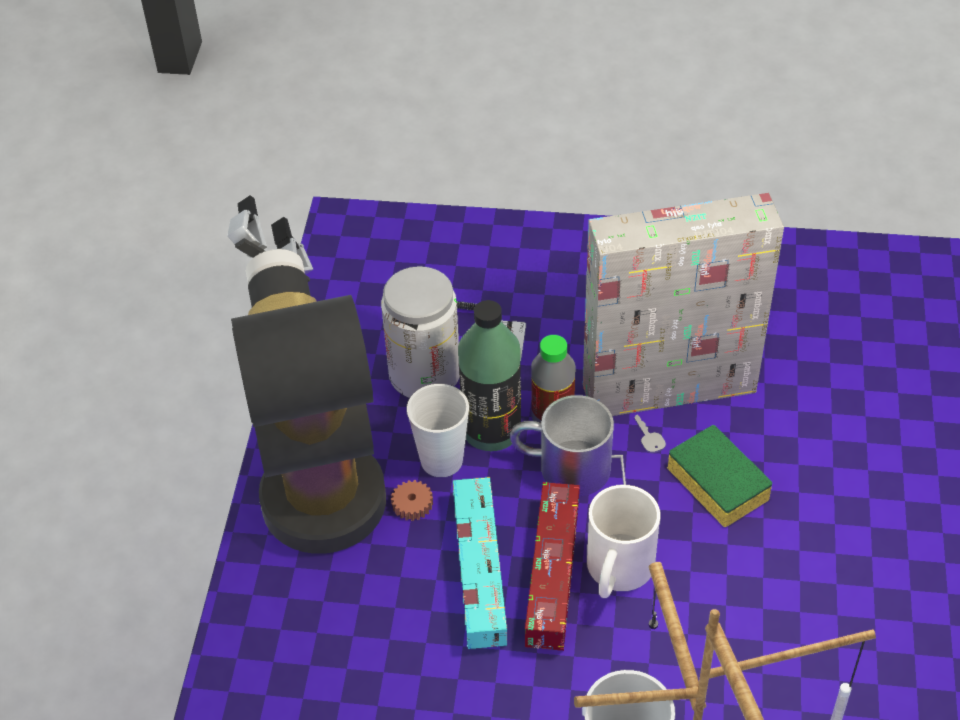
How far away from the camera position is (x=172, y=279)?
10.261 ft

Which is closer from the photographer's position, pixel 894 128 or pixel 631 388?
pixel 631 388

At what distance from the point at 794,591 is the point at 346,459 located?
0.504 metres

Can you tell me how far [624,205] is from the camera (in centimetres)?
322.8

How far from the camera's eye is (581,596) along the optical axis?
1726 mm

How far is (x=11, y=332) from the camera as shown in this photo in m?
3.049

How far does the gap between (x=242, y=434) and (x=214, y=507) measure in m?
0.163

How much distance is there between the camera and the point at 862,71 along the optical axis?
347.8 cm

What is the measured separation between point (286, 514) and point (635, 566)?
38.9cm

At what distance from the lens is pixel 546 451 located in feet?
5.842

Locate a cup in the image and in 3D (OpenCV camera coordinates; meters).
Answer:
(439, 416), at (-0.046, 0.065, 1.829)

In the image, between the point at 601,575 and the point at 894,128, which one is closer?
the point at 601,575

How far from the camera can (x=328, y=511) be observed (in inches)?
69.18

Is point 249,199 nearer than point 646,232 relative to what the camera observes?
No

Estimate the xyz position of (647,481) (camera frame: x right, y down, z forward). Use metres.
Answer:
(0.192, 0.139, 1.823)

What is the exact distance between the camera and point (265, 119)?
3427 mm

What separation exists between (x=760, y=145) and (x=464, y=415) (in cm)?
175.4

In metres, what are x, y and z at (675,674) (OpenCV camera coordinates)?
(0.204, 0.328, 1.662)
